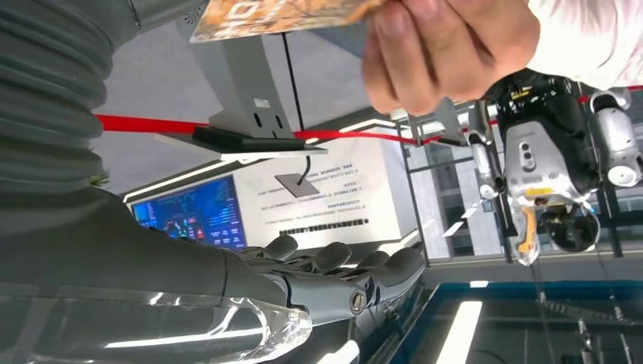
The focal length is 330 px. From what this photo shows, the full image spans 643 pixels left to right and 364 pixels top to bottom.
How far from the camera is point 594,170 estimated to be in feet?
4.29

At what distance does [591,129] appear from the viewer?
1302 mm

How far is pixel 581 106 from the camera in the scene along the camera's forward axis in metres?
1.36
